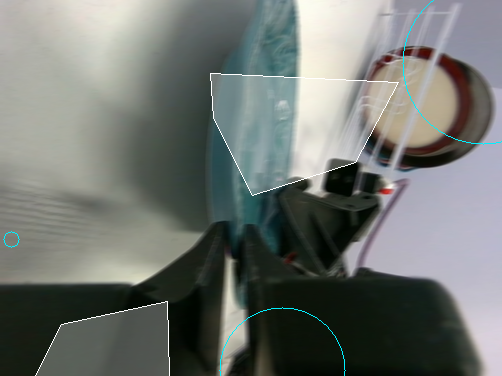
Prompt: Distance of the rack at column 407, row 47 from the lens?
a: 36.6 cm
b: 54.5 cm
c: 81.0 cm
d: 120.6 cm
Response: b

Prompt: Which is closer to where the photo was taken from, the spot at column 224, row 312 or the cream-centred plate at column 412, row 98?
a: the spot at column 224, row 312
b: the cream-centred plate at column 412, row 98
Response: a

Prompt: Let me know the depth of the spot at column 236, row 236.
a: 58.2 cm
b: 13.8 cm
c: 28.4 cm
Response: b

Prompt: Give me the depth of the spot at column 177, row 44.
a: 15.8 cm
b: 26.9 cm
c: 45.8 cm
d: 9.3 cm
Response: a

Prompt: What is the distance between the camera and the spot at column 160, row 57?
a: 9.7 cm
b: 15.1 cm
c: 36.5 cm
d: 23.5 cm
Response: b

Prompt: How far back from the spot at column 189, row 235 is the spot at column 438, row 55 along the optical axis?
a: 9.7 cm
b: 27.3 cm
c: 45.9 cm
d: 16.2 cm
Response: b

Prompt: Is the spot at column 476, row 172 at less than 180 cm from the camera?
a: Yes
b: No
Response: a

